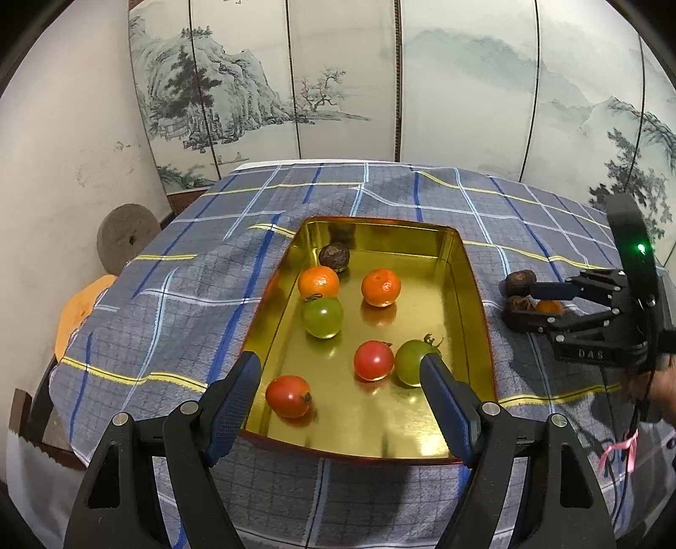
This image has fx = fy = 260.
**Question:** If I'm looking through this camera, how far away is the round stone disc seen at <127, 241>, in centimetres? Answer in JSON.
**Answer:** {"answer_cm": 110.3}

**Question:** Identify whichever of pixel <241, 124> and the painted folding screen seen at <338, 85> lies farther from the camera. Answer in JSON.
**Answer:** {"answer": "pixel <241, 124>"}

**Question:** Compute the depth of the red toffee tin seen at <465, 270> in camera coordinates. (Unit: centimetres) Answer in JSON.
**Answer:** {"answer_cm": 23.0}

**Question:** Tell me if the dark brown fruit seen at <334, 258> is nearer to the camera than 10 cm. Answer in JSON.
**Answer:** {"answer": false}

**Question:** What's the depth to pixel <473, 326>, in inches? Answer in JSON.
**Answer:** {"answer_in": 7.8}

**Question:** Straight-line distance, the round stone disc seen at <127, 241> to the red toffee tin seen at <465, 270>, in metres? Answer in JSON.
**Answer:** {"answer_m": 1.610}

